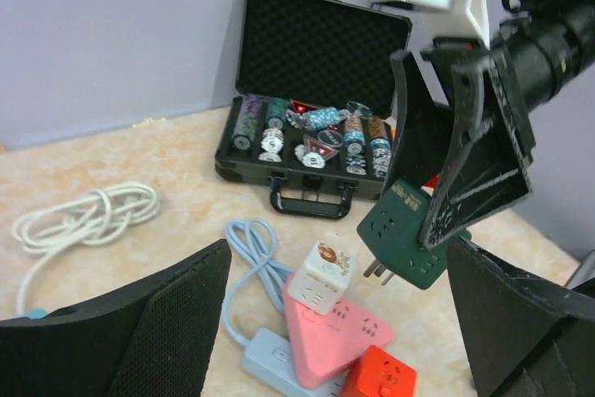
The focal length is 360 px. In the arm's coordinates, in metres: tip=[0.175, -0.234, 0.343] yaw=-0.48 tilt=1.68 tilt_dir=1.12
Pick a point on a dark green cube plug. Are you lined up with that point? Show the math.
Dark green cube plug: at (389, 227)
Going straight down, the gripper lands: below the image
Error right in the image ~ 0.051 m
Error up in the image ~ 0.078 m
Image right, in the arm's axes = (cos(yaw), sin(yaw)) = (cos(-0.48), sin(-0.48)) = (0.887, -0.462)
Image up, in the arm's axes = (-sin(yaw), cos(yaw)) = (0.462, 0.887)
Move = error right * image right + error up * image up = 0.051 * (0.887, -0.462) + 0.078 * (0.462, 0.887) = (0.081, 0.046) m
Target = tip + move = (0.175, -0.234) + (0.081, 0.046) = (0.256, -0.188) m
Distance to move = sqrt(0.081**2 + 0.046**2) = 0.093 m
Lined up (within 0.02 m)? 0.093 >= 0.02, so no
